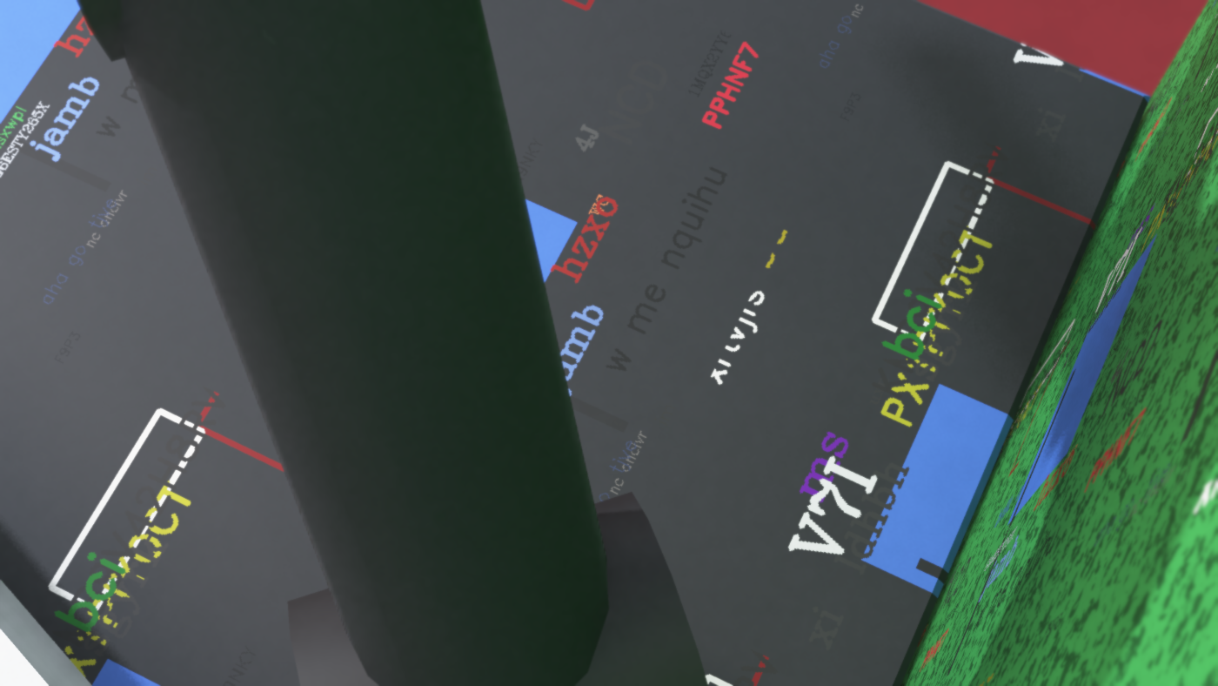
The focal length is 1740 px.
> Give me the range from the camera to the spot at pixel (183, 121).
20.4cm
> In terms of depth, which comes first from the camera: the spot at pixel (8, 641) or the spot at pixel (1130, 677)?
the spot at pixel (1130, 677)
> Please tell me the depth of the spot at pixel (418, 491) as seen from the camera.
23.8cm
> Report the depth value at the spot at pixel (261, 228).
21.0cm
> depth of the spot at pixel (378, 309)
21.8cm
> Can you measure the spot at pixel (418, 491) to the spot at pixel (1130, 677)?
10.1cm
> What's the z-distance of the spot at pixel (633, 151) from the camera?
48.5cm
